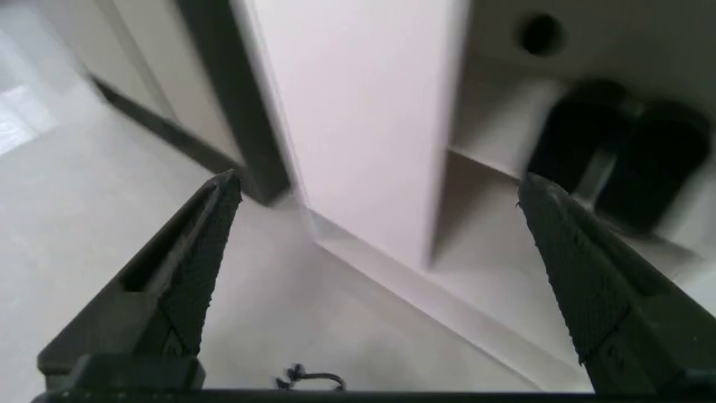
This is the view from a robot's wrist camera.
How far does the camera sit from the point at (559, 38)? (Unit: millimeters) 443 mm.
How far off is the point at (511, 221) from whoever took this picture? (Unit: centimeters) The depth is 61.0 cm.
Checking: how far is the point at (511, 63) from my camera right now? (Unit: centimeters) I'd estimate 50.3 cm.
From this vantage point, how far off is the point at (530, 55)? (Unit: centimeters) The point at (530, 55) sits about 47.8 cm away.
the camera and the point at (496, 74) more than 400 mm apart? yes
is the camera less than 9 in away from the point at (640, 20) no
